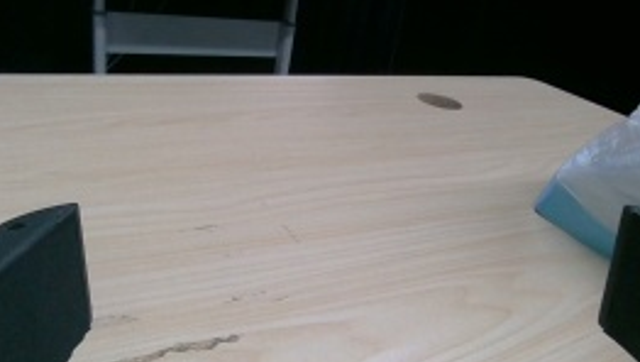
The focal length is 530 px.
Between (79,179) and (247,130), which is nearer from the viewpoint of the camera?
(79,179)

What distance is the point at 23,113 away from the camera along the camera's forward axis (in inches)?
14.73

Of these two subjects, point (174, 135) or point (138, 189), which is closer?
point (138, 189)

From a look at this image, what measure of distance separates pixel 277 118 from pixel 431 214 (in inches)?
6.56

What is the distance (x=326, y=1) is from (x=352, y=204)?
2278 millimetres

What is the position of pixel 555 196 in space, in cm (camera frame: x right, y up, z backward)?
(15.8, -1.1, -36.2)

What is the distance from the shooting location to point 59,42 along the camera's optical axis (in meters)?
2.099

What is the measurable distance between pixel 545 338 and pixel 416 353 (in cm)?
7.0

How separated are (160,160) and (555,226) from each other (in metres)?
0.270

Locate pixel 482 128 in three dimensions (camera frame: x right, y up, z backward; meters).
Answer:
(0.158, 0.051, -0.525)

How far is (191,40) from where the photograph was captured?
6.744 ft

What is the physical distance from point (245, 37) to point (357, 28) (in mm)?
670

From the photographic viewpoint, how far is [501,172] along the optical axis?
432mm

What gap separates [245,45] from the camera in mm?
2178

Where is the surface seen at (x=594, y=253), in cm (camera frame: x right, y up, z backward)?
(17.3, -4.5, -34.0)

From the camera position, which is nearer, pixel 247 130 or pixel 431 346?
pixel 431 346

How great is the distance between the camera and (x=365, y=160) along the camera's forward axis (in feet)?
1.325

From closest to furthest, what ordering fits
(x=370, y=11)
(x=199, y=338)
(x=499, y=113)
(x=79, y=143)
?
(x=199, y=338), (x=79, y=143), (x=499, y=113), (x=370, y=11)

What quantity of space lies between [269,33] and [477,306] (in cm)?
207.6

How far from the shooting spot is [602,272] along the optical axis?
1.054 ft

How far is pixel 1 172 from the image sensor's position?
30.0 cm

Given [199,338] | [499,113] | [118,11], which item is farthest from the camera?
[118,11]

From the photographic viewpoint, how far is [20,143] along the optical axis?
13.19 inches
